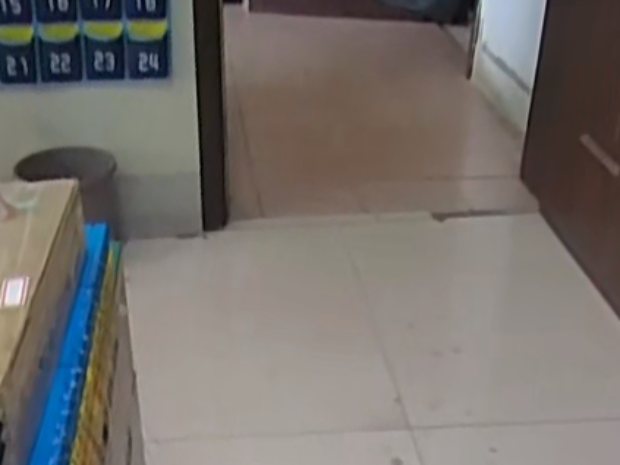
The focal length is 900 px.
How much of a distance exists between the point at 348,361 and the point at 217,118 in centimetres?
67.1

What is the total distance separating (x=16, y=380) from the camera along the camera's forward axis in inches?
18.19

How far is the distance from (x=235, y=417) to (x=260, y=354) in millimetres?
179

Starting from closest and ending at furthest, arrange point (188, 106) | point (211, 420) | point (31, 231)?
point (31, 231)
point (211, 420)
point (188, 106)

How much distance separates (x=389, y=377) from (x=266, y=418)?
0.831 ft

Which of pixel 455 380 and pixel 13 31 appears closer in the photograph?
pixel 455 380

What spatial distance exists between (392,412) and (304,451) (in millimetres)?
181

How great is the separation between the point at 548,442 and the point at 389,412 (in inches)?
11.30

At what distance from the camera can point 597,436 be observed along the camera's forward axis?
1682mm

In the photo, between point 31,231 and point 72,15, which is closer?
point 31,231

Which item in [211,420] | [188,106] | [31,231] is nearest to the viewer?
[31,231]

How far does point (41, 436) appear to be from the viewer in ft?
1.628

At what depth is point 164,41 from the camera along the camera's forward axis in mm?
2123

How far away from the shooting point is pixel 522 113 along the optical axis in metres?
2.856

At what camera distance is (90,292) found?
649 mm

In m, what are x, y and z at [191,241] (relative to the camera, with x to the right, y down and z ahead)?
(-0.290, 0.021, 2.171)

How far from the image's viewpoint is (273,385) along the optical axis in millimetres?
1729

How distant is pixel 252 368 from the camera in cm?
176.4

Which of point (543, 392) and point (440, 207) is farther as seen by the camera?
point (440, 207)

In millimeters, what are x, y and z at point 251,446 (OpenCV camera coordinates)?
(-107, 390, 1617)

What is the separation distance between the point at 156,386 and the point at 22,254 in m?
1.168

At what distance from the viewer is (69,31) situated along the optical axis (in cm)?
229.8

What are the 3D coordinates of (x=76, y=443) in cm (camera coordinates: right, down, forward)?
(-13.7, 12.4, 51.2)
